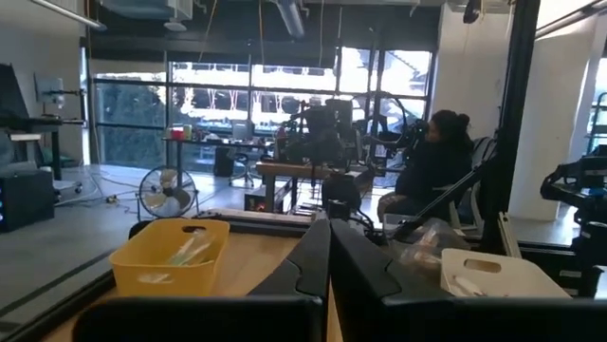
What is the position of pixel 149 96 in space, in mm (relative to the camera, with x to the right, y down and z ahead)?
(-2268, -1124, 4434)

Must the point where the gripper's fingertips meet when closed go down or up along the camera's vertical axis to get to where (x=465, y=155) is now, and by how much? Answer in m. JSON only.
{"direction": "up", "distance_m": 0.139}

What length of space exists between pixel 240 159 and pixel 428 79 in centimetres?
279.9

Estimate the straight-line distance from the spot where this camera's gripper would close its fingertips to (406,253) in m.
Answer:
0.565

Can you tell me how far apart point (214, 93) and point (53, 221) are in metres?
2.430

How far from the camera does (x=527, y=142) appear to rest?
3648 mm

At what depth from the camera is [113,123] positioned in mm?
4504

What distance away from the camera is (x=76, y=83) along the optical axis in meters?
4.069

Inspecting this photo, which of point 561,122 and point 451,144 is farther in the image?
point 561,122

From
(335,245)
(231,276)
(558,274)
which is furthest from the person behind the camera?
(558,274)

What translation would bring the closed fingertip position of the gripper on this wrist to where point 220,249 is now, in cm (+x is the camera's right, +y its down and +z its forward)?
(-17.2, 12.5, 47.6)

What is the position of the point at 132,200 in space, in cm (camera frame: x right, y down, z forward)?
(-218.3, 34.0, 384.7)

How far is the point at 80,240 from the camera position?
2.613 metres

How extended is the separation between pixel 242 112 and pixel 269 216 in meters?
3.697

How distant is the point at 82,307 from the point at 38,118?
3880 mm

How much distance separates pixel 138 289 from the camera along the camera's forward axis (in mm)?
407

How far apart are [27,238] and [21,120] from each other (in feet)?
4.178

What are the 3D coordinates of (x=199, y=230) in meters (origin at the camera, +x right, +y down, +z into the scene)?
(-0.208, 0.110, 0.601)

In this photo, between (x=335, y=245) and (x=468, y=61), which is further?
(x=468, y=61)

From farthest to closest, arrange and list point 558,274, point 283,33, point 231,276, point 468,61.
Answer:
point 283,33 > point 468,61 > point 558,274 > point 231,276

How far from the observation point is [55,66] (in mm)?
3787

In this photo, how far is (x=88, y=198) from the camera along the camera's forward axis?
12.329ft

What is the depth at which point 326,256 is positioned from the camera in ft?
0.247

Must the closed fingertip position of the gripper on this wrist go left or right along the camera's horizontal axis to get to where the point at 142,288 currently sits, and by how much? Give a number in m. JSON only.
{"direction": "left", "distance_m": 0.228}

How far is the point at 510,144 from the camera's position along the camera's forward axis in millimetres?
676

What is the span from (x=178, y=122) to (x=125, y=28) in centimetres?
150.8
